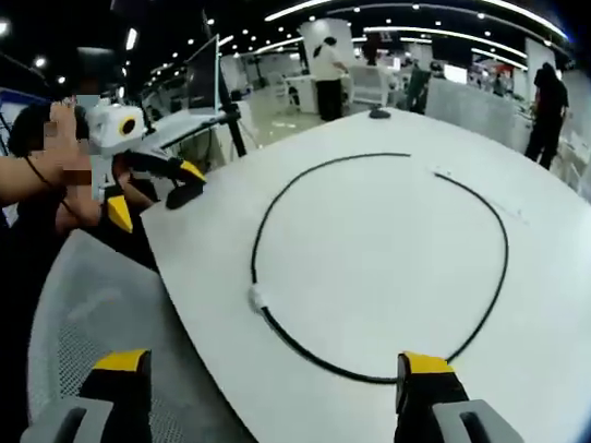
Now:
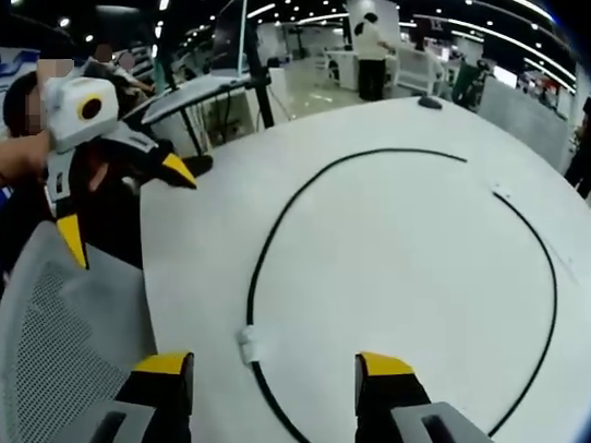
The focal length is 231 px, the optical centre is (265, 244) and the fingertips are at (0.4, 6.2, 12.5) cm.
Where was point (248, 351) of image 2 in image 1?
[257, 300]
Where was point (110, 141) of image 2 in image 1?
[137, 153]
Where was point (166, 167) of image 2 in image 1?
[183, 169]
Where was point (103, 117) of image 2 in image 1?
[135, 134]
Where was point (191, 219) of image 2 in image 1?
[193, 229]
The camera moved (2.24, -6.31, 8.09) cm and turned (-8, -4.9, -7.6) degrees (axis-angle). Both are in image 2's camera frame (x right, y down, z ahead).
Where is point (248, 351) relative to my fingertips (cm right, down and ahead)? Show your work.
Match in image 1: (257, 300)
Lens distortion: too large to triangulate
Estimated depth ≈ 19.7 cm
Right of the camera ≈ -1.6 cm
Down from the camera ≈ 9.9 cm
Offset = (right, down, depth) − fingertips = (-1.6, 9.9, 19.7) − (0.4, 6.2, 12.5) = (-2.0, 3.7, 7.2) cm
Between the fingers? no
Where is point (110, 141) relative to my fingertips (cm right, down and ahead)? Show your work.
Match in image 1: (137, 153)
Lens distortion: too large to triangulate
Estimated depth ≈ 18.4 cm
Right of the camera ≈ -16.3 cm
Down from the camera ≈ -10.8 cm
Offset = (right, down, depth) − fingertips = (-16.3, -10.8, 18.4) − (0.4, 6.2, 12.5) = (-16.7, -17.0, 5.9) cm
Between the fingers? no
